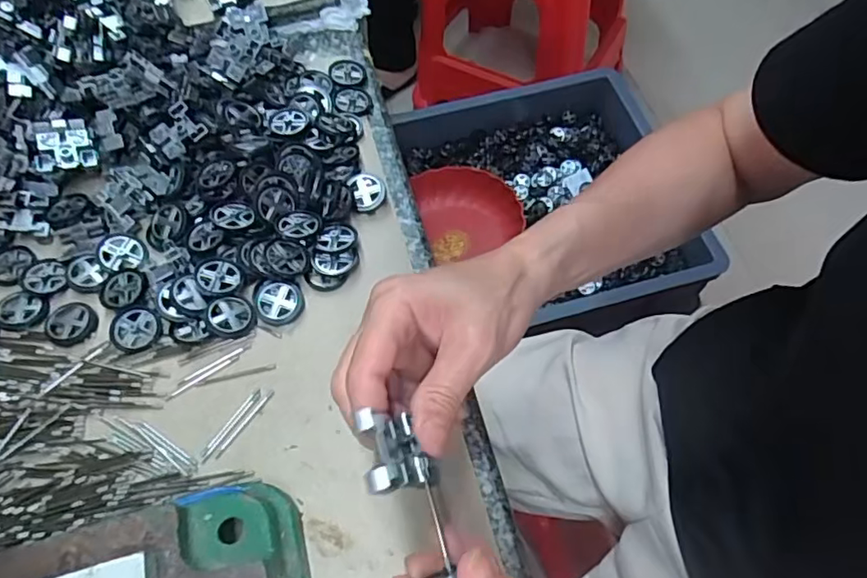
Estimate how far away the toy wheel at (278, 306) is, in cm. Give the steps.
Edge pixels: (253, 303), (304, 303)
Real size ≈ 3.1 cm
Apparent size = 304 - 253 = 51 px
Focal length ≈ 580 px
Depth = focal length * real size / apparent size = 580 * 3.1 / 51 = 35.3 cm
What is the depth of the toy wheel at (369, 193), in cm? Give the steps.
Edge pixels: (367, 173), (367, 214)
Real size ≈ 2.7 cm
Apparent size = 214 - 173 = 41 px
Depth = focal length * real size / apparent size = 580 * 2.7 / 41 = 38.2 cm
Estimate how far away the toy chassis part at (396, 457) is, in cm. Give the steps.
Edge pixels: (368, 408), (382, 495)
Real size ≈ 3.5 cm
Apparent size = sqrt((382 - 368)^2 + (495 - 408)^2) = 88 px
Depth = focal length * real size / apparent size = 580 * 3.5 / 88 = 23.1 cm
